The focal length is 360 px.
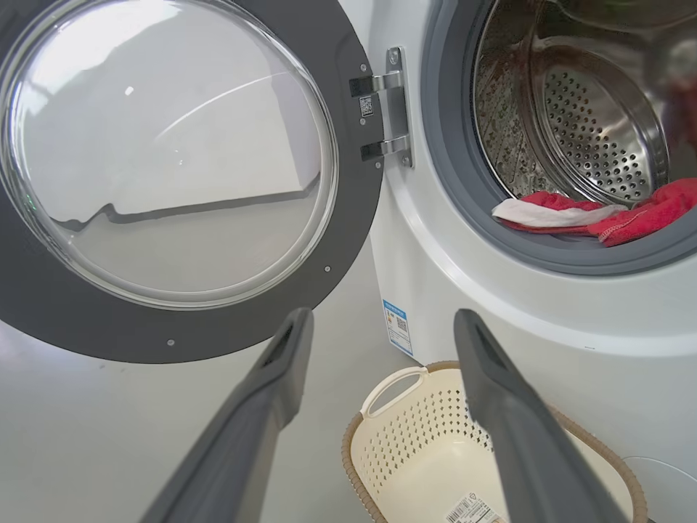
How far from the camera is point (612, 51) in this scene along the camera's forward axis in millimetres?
519

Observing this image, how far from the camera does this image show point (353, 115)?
423 millimetres

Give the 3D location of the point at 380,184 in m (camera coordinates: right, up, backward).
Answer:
(0.042, 0.103, -0.477)

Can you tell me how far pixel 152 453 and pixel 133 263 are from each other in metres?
0.401

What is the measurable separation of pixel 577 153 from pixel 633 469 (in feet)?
1.664

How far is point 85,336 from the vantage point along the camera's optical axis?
370 millimetres

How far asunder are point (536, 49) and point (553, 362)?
51.6 centimetres

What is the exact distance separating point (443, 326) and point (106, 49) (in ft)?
1.681

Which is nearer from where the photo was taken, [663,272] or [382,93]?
[663,272]

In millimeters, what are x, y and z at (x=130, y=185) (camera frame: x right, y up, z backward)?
(-219, 76, -366)

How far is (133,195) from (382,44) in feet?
1.068

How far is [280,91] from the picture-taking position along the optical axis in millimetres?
380

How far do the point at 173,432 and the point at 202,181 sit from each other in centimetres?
48.8

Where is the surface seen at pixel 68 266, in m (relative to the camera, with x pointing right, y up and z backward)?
(-0.273, -0.005, -0.356)

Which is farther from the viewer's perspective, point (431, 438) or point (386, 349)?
point (386, 349)

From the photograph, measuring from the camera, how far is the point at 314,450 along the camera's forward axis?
55.9 cm

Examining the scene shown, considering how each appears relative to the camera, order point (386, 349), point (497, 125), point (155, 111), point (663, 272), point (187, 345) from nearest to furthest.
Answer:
point (663, 272)
point (155, 111)
point (187, 345)
point (497, 125)
point (386, 349)

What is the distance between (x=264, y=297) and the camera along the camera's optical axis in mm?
463

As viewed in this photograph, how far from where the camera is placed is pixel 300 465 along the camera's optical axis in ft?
1.780

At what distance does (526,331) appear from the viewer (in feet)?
1.324

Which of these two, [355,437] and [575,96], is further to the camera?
[575,96]

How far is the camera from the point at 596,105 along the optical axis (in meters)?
0.573

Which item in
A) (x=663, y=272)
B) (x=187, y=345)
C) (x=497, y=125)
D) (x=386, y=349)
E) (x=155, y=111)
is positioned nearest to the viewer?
(x=663, y=272)
